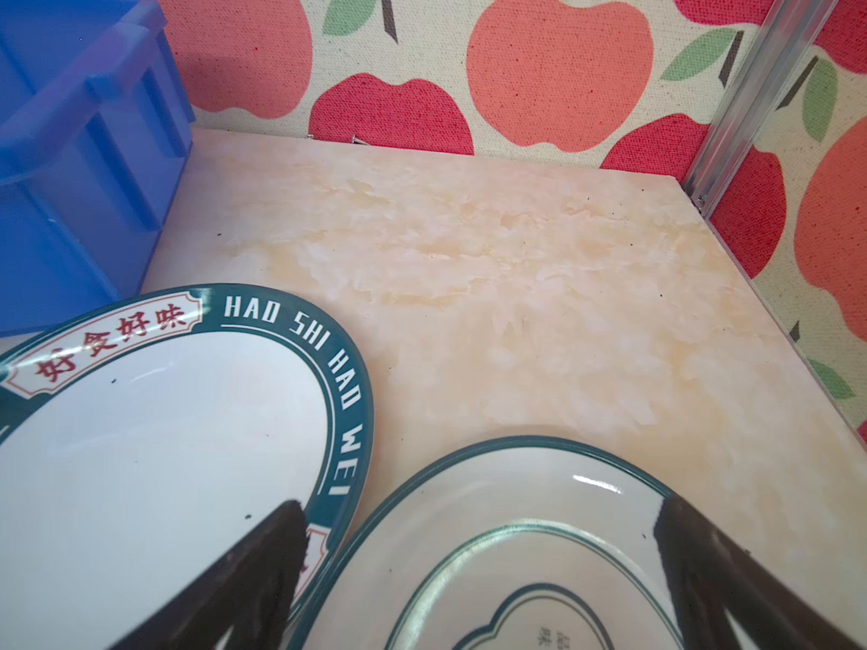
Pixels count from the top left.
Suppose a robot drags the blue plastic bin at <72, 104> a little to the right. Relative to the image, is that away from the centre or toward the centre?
toward the centre

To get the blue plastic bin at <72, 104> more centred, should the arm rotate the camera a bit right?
no

